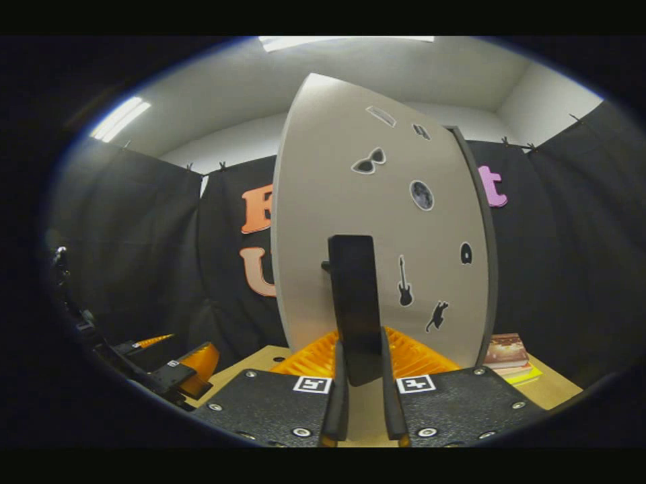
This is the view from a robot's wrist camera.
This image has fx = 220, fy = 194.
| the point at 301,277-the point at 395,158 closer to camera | point at 301,277 |
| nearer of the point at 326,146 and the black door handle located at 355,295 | black door handle located at 355,295 |
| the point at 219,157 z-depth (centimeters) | 163.9 |
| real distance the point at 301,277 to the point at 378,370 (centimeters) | 9.7 |
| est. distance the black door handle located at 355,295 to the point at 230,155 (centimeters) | 192.9 |
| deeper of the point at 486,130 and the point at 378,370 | point at 486,130 |
